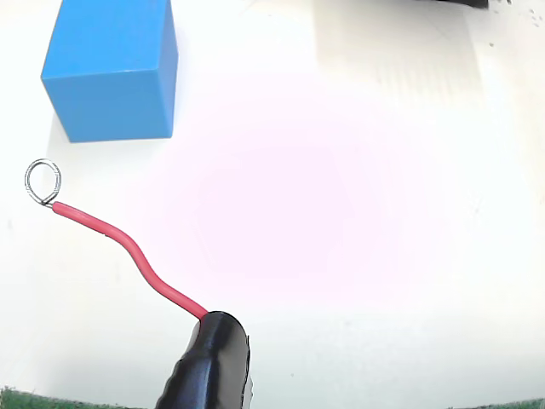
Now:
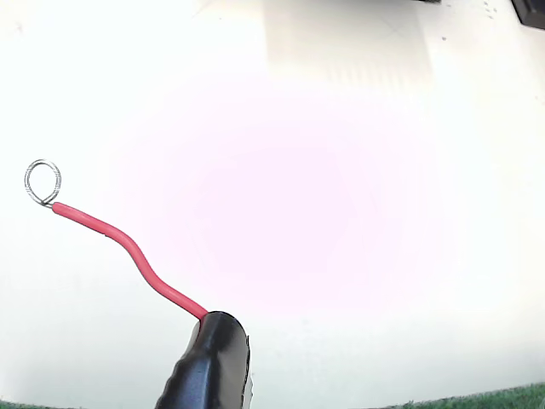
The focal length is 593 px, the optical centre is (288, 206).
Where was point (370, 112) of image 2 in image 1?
[418, 116]
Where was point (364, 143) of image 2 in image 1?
[412, 147]
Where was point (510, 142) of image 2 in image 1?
out of view
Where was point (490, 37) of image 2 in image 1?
[536, 44]
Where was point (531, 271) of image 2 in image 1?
out of view
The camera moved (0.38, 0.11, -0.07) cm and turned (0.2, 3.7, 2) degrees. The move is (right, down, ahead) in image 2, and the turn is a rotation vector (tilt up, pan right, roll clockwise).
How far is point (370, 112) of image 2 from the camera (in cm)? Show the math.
In image 1: (418, 116)
Lens distortion: small
With the camera's turn undone = (418, 116) rotated by (-0.2, -3.7, -2) degrees = (375, 115)
Shift in x = 375 - 370 = 5 px, too small to triangulate
Estimated depth: about 28.0 cm
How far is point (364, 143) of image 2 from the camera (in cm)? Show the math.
In image 1: (412, 147)
Lens distortion: small
With the camera's turn undone = (412, 147) rotated by (-0.2, -3.7, -2) degrees = (370, 146)
Shift in x = 370 - 364 = 6 px, too small to triangulate
Estimated depth: about 27.1 cm
